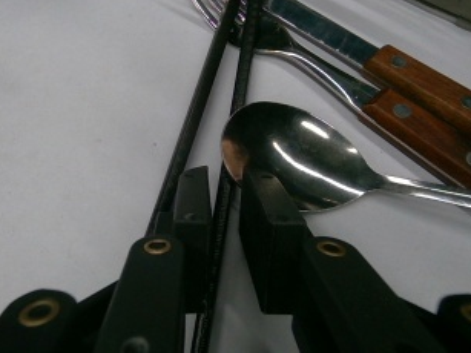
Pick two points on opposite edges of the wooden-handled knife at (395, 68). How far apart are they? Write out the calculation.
Physical size ≈ 1.4 cm
Edges: (386, 84), (404, 54)
Size in the image = √((404 − 386)² + (84 − 54)²) = 35 px
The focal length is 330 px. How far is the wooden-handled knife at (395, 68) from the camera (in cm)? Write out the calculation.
Depth = focal length × physical size / size in the image = 330 × 1.4 / 35 = 13.2 cm
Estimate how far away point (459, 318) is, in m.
0.052
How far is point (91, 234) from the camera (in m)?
0.112
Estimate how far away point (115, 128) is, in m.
0.130
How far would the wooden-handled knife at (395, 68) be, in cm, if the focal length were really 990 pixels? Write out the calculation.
Depth = focal length × physical size / size in the image = 990 × 1.4 / 35 = 39.6 cm
